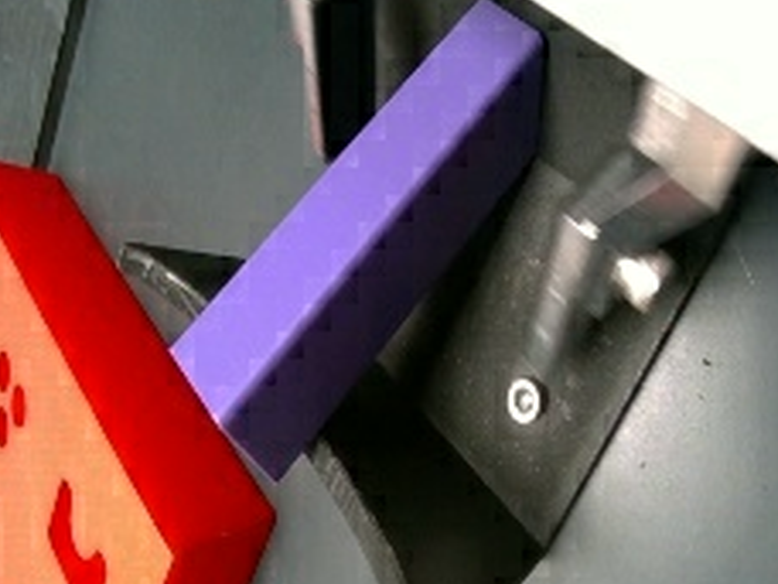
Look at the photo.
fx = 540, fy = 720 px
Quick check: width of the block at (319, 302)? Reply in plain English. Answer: To fit around the block at (319, 302), the fingers should spread 1.4 inches.
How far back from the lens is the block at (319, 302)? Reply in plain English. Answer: The estimated depth of the block at (319, 302) from the camera is 4.4 inches.
